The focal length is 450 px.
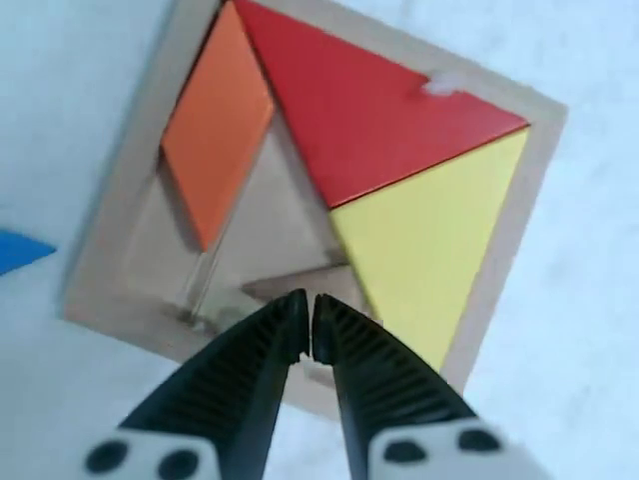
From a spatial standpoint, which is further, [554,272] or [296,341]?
[554,272]

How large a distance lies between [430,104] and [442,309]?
61mm

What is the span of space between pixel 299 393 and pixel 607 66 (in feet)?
0.466

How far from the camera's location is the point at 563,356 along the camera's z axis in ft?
0.488

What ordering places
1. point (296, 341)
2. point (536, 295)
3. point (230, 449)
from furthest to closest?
1. point (536, 295)
2. point (296, 341)
3. point (230, 449)

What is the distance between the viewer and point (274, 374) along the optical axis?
0.101 m

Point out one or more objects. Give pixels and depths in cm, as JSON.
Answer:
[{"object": "yellow triangle", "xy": [439, 260], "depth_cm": 13.6}]

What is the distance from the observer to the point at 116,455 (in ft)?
0.233

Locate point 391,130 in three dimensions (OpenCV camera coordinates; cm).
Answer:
(1.8, -3.2, 13.2)

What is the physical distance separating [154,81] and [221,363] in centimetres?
8.0

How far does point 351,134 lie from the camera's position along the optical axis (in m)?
0.131

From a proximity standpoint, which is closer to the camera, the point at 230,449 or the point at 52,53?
the point at 230,449

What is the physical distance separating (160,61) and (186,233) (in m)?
0.048

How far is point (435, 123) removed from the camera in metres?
0.133

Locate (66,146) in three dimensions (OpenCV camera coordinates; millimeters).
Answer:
(-76, -27, 130)

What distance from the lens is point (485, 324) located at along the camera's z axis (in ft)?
0.454

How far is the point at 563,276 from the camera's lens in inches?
5.79

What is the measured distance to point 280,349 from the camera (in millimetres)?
105
